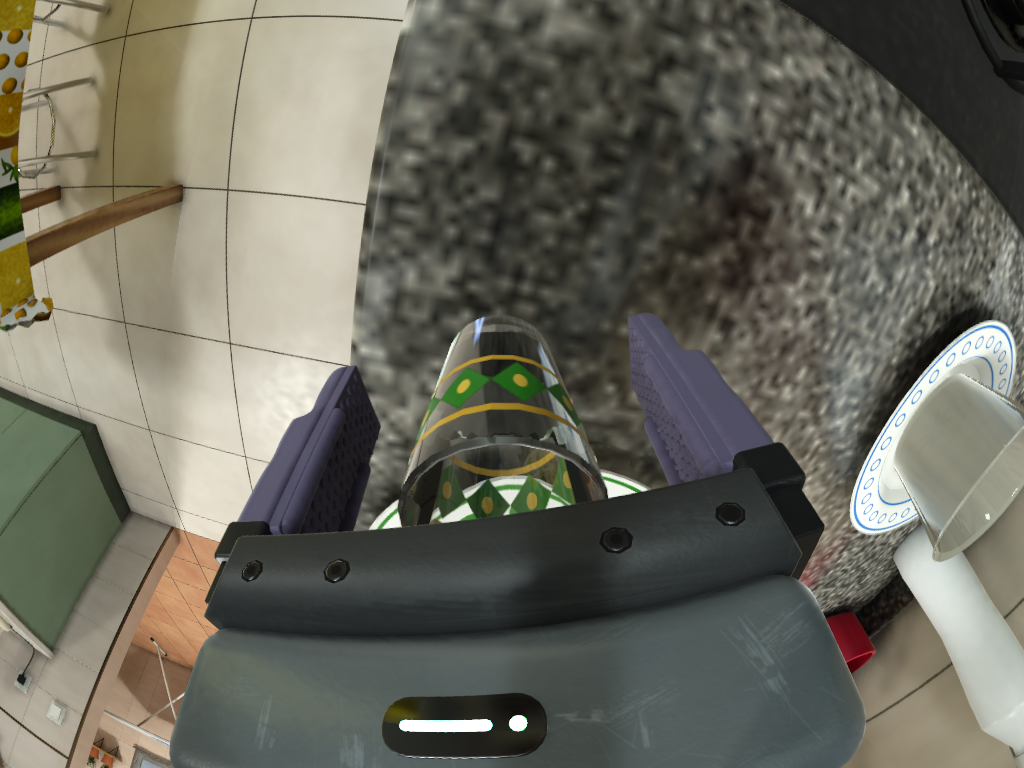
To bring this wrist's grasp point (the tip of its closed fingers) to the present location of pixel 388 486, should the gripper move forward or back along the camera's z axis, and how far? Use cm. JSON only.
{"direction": "forward", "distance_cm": 7.5}

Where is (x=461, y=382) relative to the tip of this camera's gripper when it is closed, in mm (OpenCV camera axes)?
(-9, 3, -23)

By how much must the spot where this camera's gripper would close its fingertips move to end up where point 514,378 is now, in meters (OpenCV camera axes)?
(0.006, 0.002, -0.026)

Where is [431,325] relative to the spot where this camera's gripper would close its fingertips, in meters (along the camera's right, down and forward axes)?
(-0.028, -0.021, 0.027)

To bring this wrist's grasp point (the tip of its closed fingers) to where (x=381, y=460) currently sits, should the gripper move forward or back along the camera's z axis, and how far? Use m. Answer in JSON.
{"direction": "forward", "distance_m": 0.065}

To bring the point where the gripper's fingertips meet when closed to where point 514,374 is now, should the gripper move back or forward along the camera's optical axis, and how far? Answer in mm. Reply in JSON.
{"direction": "back", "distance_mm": 24}

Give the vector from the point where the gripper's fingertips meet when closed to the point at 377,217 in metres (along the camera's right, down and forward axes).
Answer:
(-0.046, -0.060, 0.002)

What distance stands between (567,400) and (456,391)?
0.03 metres

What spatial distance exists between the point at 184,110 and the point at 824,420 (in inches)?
55.06

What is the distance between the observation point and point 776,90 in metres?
0.13

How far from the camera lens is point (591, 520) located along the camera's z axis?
0.06m

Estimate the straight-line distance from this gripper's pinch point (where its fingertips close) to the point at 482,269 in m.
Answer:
0.04

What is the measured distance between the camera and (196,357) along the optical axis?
1159 millimetres

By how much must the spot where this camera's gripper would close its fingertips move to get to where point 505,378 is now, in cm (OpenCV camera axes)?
(0.4, 0.2, -2.6)

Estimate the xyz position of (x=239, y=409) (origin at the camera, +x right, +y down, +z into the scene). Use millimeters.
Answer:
(-902, 84, 1268)

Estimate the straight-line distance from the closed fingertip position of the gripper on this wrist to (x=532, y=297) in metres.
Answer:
0.04

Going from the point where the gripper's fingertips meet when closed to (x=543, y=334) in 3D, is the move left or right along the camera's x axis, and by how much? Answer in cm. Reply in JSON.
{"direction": "right", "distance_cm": 1.9}

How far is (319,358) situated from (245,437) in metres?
0.47

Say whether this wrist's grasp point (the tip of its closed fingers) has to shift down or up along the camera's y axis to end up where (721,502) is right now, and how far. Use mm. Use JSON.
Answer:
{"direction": "down", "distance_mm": 21}

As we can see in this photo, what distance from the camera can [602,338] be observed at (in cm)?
18.7
